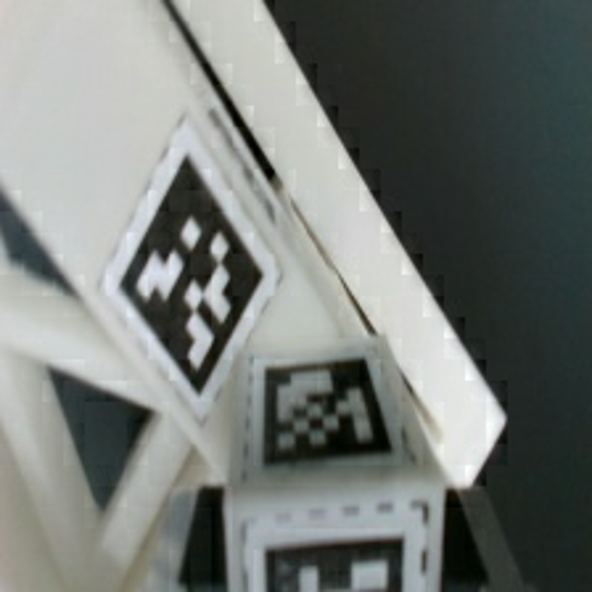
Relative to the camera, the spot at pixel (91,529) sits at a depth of 10.2 cm.
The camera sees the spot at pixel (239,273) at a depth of 8.4 cm.
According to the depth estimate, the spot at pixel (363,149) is 18.3 cm from the camera.
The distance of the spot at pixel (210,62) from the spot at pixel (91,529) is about 8.9 cm.
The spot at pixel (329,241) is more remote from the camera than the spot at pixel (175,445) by 6.2 cm.
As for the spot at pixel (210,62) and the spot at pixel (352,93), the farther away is the spot at pixel (352,93).
